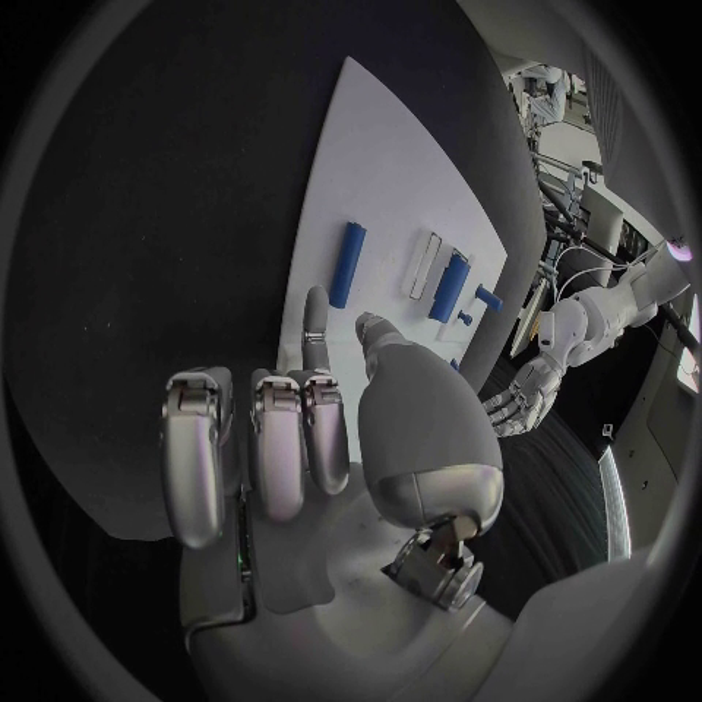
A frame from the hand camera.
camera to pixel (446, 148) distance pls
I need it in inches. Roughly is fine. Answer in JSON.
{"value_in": 5}
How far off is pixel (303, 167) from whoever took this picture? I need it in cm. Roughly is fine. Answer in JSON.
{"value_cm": 10}
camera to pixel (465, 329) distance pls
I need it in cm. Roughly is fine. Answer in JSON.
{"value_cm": 31}
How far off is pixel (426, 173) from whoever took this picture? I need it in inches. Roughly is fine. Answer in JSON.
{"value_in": 5}
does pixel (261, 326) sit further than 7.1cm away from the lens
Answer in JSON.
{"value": true}
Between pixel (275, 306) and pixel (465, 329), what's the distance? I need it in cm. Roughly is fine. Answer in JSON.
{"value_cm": 32}
